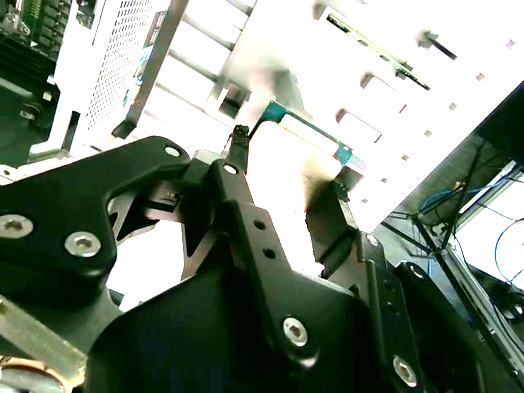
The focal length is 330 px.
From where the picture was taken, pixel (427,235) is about 48.3 inches away.
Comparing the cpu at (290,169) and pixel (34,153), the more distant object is pixel (34,153).
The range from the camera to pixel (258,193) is 6.0 inches.
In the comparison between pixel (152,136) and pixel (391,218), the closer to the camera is pixel (152,136).
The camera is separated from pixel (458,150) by 51.1 inches.
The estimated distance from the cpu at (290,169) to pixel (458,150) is 55.4 inches.
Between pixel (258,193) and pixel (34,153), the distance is 8.1 inches.
